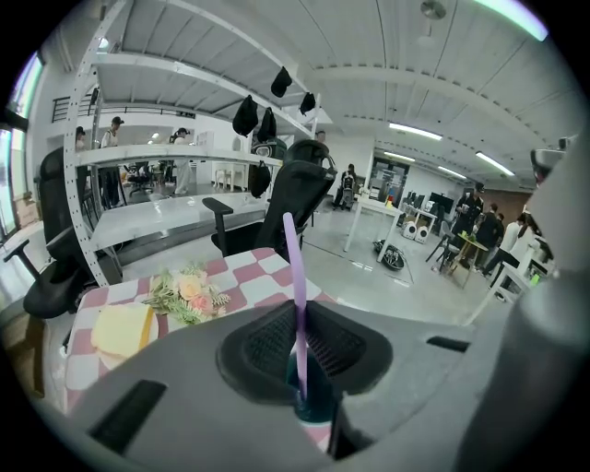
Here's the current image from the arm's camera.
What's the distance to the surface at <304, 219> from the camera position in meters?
0.918 metres.
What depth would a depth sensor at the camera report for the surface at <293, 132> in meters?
1.376 metres.
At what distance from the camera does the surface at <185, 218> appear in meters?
0.650 metres.
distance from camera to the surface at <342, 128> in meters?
3.492 metres.
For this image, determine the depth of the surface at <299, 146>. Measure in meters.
0.521 metres.
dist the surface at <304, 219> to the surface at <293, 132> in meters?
1.160 metres.
